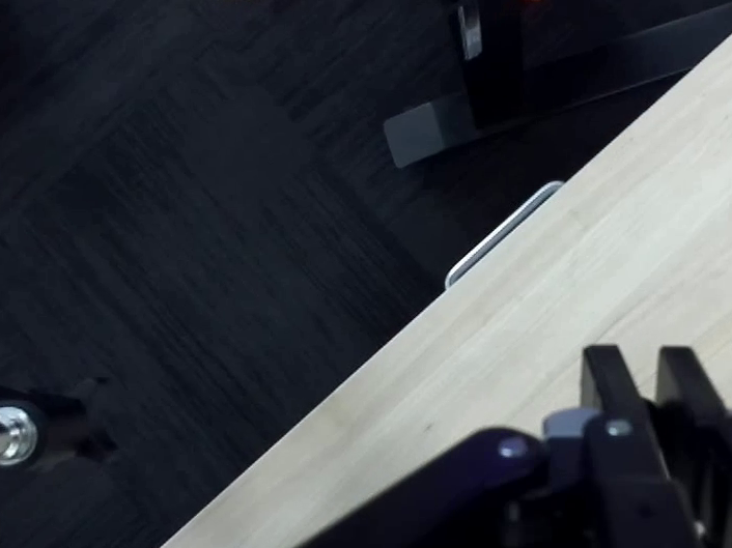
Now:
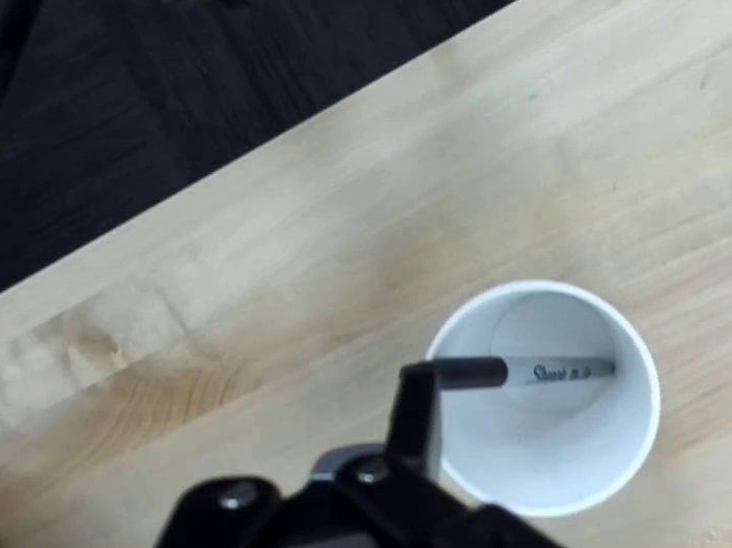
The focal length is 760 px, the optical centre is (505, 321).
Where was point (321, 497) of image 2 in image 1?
on the gripper
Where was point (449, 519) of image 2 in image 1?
on the gripper
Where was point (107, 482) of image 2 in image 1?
out of view
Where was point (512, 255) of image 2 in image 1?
out of view
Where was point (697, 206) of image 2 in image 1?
hidden
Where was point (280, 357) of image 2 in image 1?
out of view
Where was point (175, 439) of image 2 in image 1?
out of view
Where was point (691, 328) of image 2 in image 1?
out of view
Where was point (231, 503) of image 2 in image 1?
on the gripper
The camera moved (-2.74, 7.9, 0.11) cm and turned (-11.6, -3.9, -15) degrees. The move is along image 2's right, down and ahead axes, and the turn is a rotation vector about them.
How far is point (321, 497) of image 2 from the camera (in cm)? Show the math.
Same point in image 1: it moves with the camera, so can't triangulate
Estimated depth ≈ 11.5 cm
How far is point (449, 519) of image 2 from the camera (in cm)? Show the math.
Same point in image 1: it moves with the camera, so can't triangulate
Estimated depth ≈ 9.7 cm
